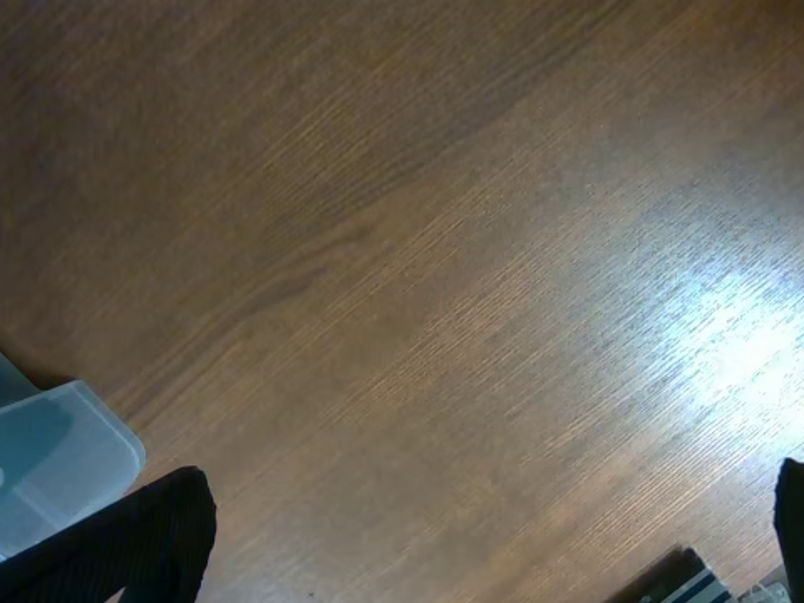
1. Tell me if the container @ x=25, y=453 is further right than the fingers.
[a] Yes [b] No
[b]
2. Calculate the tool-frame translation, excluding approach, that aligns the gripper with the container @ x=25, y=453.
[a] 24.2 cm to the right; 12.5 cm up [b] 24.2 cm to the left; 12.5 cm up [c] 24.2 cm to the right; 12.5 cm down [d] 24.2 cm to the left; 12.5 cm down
[d]
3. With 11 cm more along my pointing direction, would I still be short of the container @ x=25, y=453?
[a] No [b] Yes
[b]
